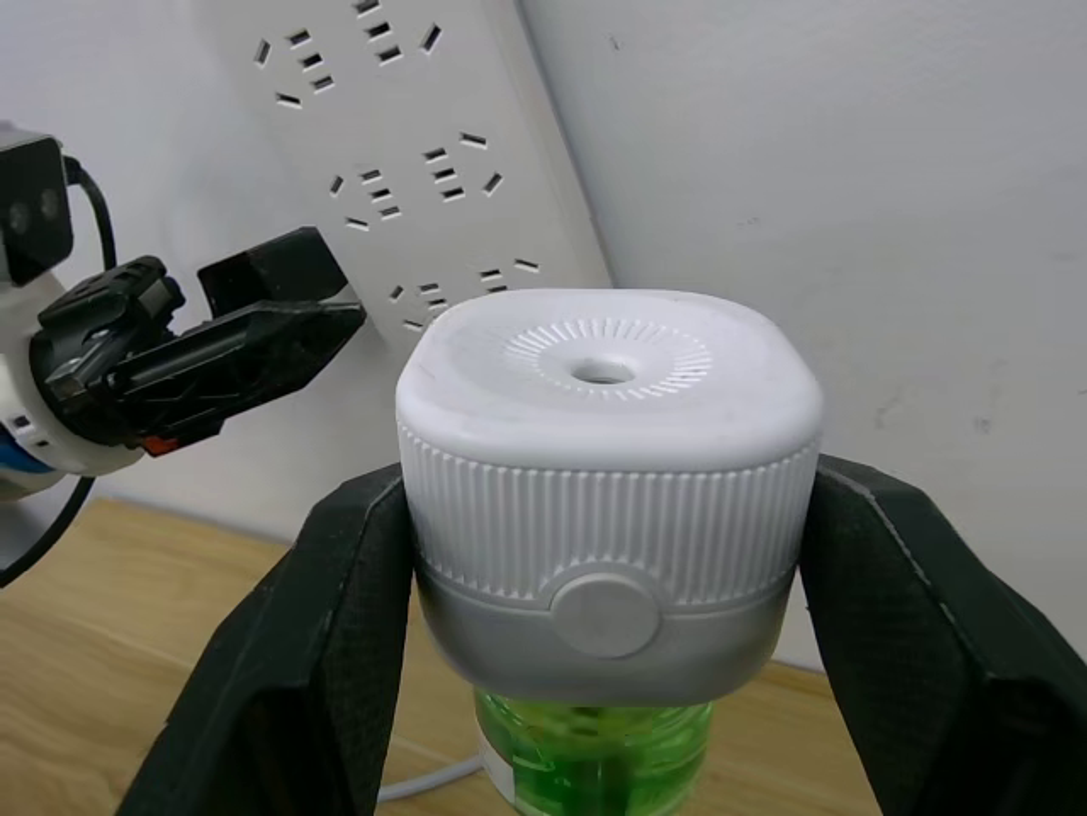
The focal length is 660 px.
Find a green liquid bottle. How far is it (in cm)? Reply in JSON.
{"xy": [585, 752], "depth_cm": 9.6}
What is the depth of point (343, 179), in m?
0.214
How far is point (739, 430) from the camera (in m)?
0.074
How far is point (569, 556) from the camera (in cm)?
7.7
